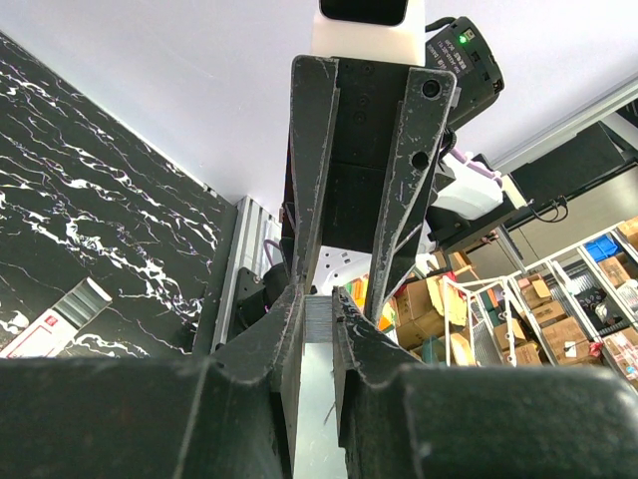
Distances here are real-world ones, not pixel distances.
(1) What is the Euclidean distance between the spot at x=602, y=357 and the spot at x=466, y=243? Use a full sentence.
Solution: distance from the spot at x=602, y=357 to the spot at x=466, y=243 is roughly 3318 millimeters
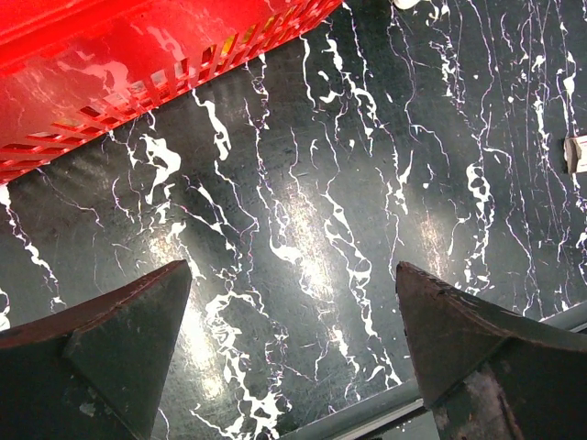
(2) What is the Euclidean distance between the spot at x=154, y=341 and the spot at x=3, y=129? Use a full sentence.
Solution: distance from the spot at x=154, y=341 to the spot at x=3, y=129 is roughly 137 millimeters
